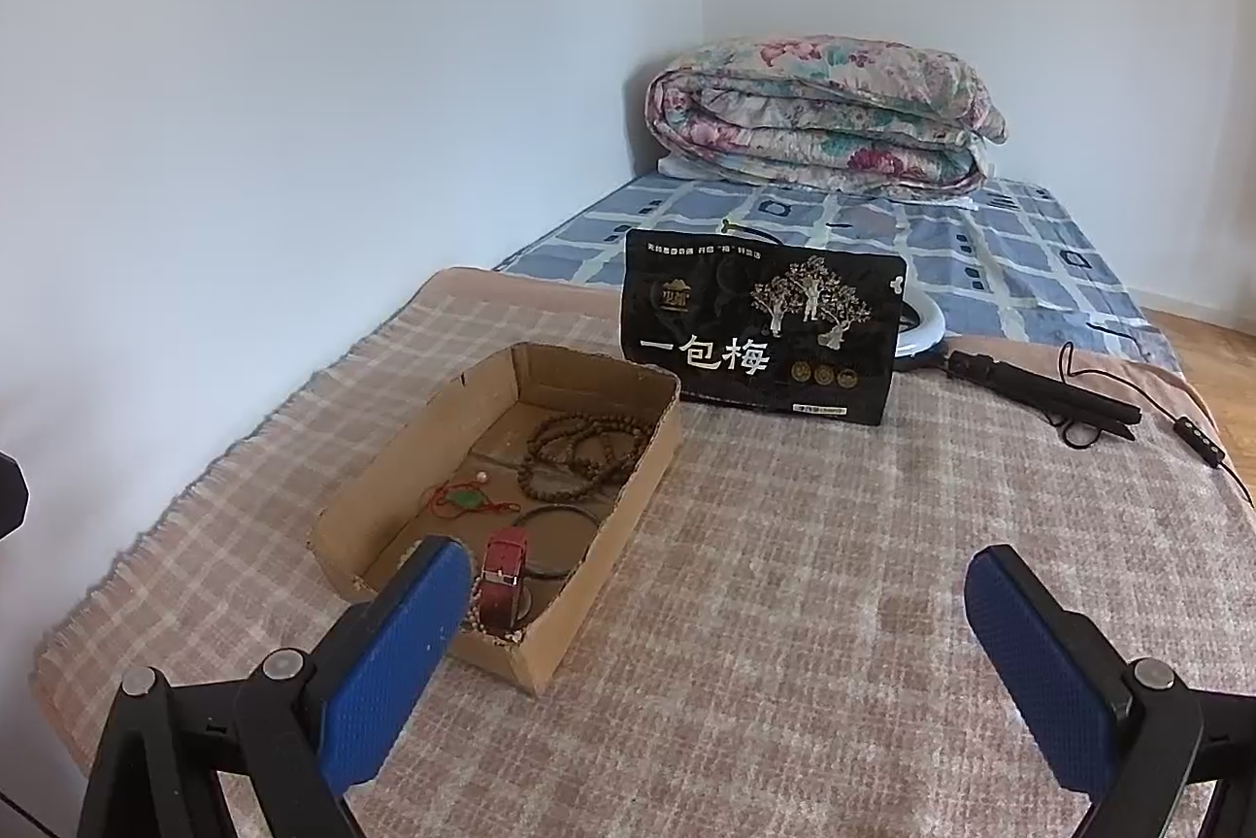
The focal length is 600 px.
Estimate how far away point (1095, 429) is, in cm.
50.3
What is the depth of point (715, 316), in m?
0.508
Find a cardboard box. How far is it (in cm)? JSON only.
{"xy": [478, 420], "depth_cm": 47.5}
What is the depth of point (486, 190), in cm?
81.6
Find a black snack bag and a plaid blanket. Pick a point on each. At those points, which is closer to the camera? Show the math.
Black snack bag: at (758, 324), depth ≈ 50.5 cm
Plaid blanket: at (775, 745), depth ≈ 27.2 cm
Compare the depths: 27.2 < 50.5
Closer: plaid blanket
